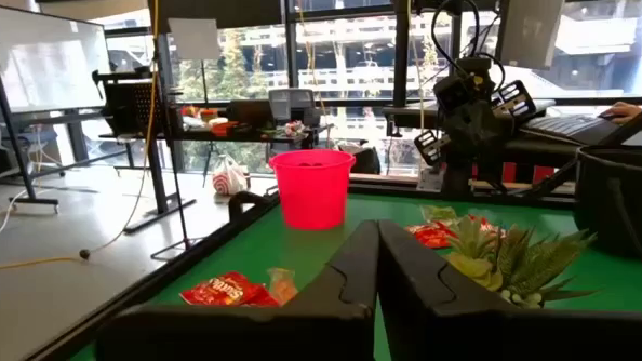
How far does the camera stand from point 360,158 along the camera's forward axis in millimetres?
3301

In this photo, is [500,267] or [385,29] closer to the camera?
[500,267]

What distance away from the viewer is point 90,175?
163.00 inches

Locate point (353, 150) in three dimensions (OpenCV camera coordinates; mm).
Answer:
(318, -283, 3336)

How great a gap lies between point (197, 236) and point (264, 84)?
71.05 inches

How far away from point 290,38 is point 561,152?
3.087 m

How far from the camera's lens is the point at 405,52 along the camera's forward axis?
118.9cm

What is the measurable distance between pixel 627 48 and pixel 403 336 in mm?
3944

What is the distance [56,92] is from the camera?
3423mm

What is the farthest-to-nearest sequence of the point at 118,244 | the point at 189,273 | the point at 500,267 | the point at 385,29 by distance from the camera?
the point at 385,29 → the point at 118,244 → the point at 189,273 → the point at 500,267

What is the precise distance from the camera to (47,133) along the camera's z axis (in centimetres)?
389.9

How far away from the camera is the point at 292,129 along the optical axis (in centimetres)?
222.7

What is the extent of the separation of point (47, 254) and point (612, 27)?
4.690 meters

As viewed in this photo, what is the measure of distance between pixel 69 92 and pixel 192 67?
1.200m

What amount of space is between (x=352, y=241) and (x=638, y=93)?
3998mm

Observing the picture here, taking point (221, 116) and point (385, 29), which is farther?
point (385, 29)

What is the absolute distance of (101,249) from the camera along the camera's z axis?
8.116 feet

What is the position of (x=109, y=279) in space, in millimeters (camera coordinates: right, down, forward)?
(-1242, 582, 2087)

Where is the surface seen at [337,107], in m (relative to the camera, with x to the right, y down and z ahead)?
(0.176, -0.752, 3.603)

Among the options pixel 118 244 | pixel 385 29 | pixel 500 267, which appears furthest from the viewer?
pixel 385 29

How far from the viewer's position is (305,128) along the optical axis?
7.510ft

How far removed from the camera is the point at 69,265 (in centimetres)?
227.8

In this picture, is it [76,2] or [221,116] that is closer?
[221,116]
